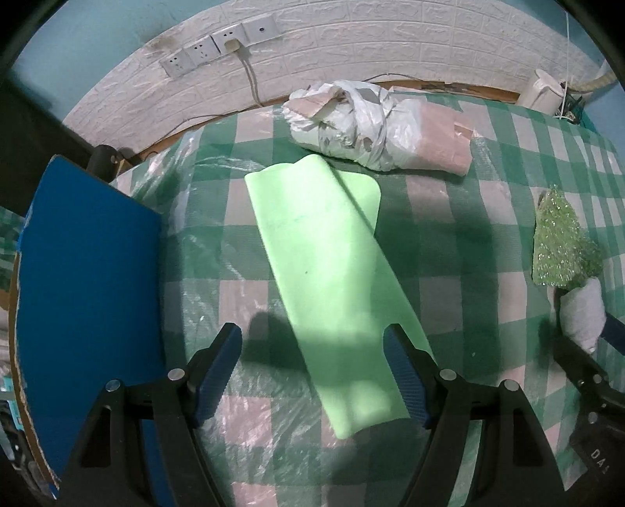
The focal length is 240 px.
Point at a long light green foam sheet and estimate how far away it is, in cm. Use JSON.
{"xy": [332, 280], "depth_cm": 13.3}
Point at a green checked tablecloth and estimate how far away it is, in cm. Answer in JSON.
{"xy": [449, 241], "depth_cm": 13.5}
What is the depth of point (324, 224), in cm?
13.6
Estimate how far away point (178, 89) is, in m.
0.509
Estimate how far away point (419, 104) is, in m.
0.109
